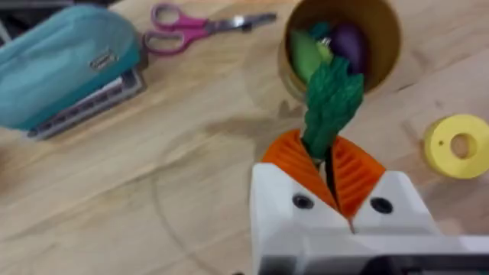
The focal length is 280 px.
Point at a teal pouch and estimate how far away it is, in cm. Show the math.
Position in the image: (72, 54)
Endpoints: (37, 27), (80, 99)
Size in pixels = √((80 - 37)² + (99 - 27)²) = 84 px
Real size ≈ 11.2 cm
Distance = focal length · real size / size in pixels = 280 · 11.2 / 84 = 37.3 cm
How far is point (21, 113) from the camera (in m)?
0.40
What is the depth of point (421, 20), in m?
0.45
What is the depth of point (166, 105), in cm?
45.9
